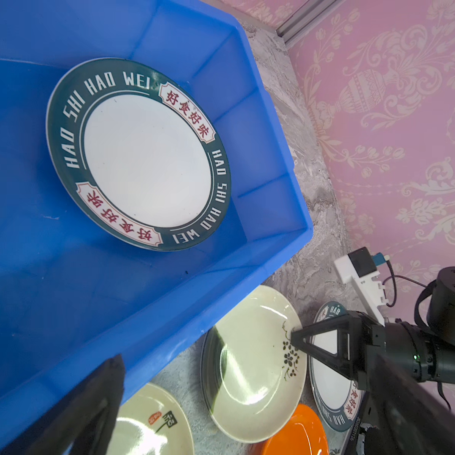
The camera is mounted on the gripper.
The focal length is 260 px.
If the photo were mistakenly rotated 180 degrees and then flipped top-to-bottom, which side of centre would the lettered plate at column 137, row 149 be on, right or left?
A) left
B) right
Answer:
B)
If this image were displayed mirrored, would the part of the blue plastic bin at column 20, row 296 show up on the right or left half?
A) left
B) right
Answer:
B)
